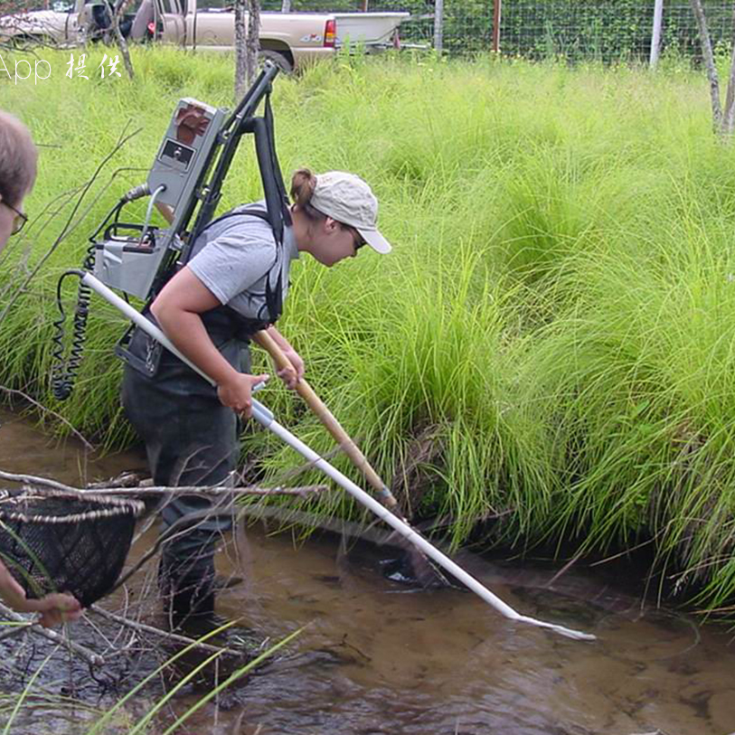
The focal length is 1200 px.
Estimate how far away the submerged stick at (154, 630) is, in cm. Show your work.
Edge pixels: (91, 606), (238, 653)
Real size ~ 39.8 cm
Size in the image = sqrt((238 - 91)**2 + (653 - 606)**2) = 154 px
Distance from the camera = focal length * real size / size in the image = 1200 * 39.8 / 154 = 310.1 cm
